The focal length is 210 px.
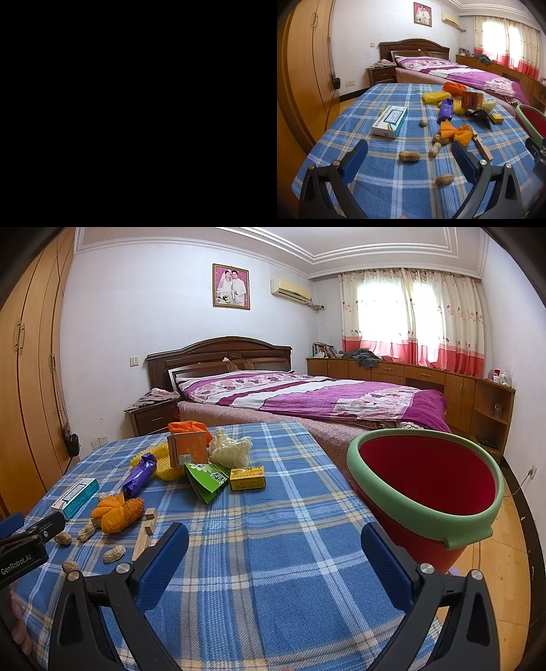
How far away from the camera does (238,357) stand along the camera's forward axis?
2.30 metres

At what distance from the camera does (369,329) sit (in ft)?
8.55

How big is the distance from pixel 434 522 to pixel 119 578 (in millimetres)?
228

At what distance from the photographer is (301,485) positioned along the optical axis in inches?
9.82

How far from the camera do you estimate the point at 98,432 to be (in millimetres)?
1436

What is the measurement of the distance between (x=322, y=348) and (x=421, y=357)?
1.73m

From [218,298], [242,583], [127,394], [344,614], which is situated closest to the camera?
[344,614]

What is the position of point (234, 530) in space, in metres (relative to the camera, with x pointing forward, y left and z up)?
(0.185, 0.037, -0.060)

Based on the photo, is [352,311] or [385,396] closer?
[385,396]

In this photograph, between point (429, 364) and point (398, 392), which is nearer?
point (398, 392)

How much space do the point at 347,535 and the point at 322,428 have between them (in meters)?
0.67

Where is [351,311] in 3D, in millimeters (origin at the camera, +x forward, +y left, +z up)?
(2623, -1284, 2532)

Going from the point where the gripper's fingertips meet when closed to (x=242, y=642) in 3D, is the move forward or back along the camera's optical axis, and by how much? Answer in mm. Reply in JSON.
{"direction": "back", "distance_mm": 38}

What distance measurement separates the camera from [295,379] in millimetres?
2206

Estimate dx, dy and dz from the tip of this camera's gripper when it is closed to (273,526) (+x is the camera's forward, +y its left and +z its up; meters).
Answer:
(0.060, 0.001, -0.020)

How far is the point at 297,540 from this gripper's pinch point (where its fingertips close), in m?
0.05

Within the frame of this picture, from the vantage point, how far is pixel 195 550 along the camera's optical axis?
0.533 ft

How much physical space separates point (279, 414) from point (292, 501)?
0.81 meters

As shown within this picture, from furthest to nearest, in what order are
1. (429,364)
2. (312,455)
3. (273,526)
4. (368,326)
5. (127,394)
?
(368,326) → (429,364) → (127,394) → (312,455) → (273,526)

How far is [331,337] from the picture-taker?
10.395 feet

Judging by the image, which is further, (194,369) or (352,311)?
(352,311)

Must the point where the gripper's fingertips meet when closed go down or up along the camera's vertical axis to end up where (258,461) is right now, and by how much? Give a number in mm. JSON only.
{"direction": "up", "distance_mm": 41}

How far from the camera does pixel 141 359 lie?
1.55m

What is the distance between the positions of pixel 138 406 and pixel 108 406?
37.9cm

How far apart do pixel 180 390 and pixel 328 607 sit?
6.810ft

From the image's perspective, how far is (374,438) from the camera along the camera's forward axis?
1.047ft

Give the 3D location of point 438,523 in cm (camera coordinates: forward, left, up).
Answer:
(14.5, -15.2, -5.4)
